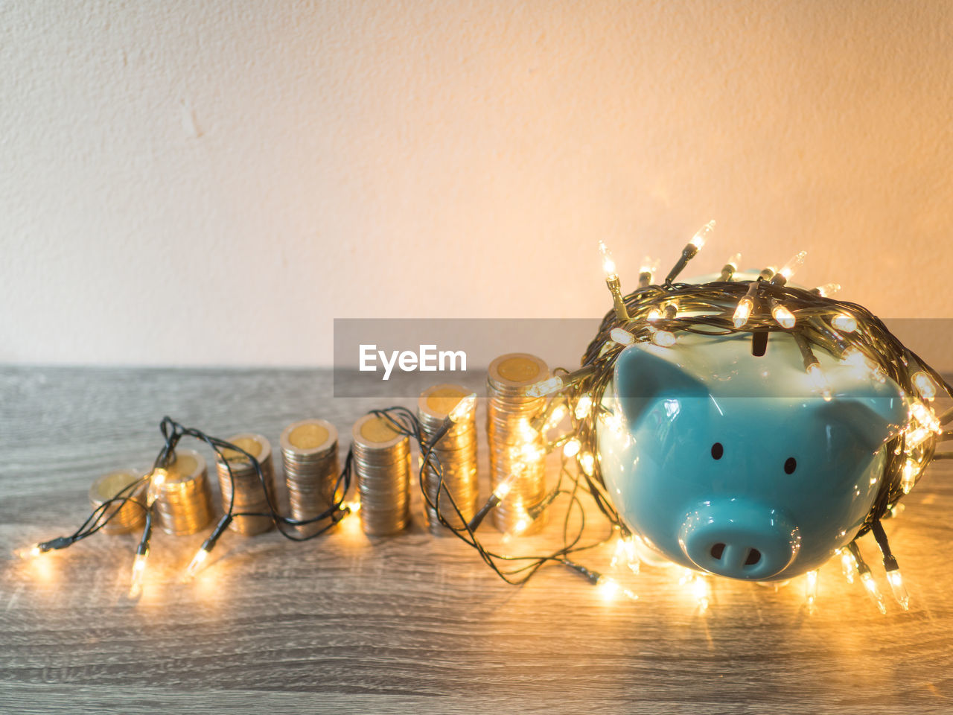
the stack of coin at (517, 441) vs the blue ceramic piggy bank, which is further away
stack of coin
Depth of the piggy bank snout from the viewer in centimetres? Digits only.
44.3
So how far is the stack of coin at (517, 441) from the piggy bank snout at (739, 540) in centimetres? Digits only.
13.4
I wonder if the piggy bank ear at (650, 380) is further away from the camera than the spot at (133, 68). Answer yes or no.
no
